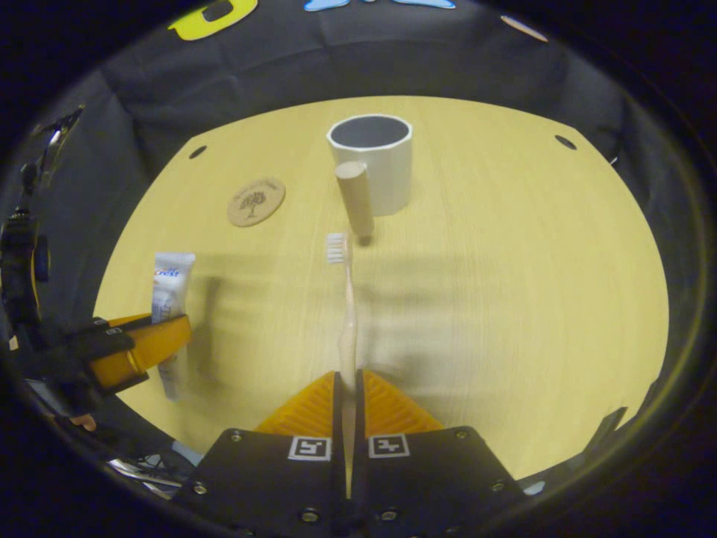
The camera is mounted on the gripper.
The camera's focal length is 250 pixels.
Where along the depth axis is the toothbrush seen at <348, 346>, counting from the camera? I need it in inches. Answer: Approx. 5.4 inches.
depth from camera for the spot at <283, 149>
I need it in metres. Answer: Approx. 0.351 metres.
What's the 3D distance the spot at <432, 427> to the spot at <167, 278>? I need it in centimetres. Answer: Approx. 21.5 centimetres.
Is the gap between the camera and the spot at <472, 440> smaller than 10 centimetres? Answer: Yes.
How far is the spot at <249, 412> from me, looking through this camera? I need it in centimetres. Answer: Approx. 17.3 centimetres.
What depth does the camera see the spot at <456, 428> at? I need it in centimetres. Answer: Approx. 6.7 centimetres.
